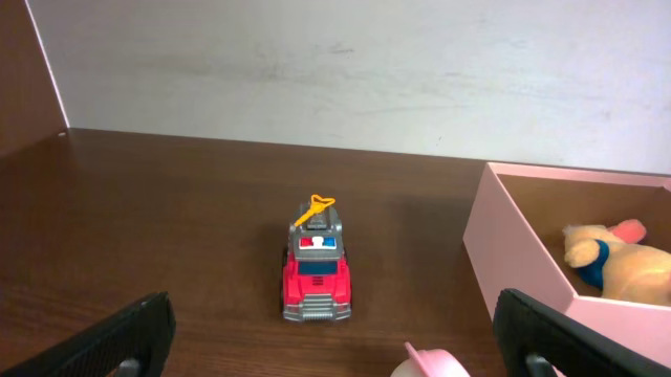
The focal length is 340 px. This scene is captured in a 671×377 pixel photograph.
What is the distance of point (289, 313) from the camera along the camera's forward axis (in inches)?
11.13

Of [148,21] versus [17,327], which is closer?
[17,327]

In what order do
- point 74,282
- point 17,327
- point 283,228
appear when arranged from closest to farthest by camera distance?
point 17,327, point 74,282, point 283,228

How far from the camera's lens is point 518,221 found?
0.919ft

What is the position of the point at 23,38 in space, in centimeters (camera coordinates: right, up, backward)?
(-52.2, 25.2, -56.2)

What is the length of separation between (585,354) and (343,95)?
56.3 centimetres

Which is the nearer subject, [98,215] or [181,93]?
[98,215]

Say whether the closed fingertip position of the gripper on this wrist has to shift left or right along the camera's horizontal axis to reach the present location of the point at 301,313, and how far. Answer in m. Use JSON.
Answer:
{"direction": "left", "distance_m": 0.028}

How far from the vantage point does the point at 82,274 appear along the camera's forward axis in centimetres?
32.7

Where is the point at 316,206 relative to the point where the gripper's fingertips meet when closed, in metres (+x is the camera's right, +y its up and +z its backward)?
(-0.018, 0.018, -0.205)

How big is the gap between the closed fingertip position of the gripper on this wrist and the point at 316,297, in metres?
0.19

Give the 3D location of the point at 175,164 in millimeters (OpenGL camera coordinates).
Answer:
(-259, 39, -543)

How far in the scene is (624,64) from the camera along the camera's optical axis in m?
0.53

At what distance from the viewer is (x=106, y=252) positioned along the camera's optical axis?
0.36 metres

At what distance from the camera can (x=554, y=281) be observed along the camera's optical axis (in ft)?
0.73

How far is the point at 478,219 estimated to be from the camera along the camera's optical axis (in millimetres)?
370

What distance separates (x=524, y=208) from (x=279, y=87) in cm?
42.6

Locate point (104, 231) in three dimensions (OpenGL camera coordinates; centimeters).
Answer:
(-26.7, -4.9, -38.6)

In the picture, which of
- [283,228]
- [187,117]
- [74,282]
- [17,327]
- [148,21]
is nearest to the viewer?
[17,327]

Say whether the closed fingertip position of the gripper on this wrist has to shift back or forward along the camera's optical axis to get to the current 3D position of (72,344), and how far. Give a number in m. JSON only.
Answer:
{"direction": "back", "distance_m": 0.031}

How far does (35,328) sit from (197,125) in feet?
1.42

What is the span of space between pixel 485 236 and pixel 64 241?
449 millimetres

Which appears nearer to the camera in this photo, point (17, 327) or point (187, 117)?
point (17, 327)

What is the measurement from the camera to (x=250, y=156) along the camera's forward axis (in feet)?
1.92

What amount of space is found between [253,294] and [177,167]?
1.015ft

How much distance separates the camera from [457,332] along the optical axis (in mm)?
293

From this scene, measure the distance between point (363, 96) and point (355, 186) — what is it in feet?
0.57
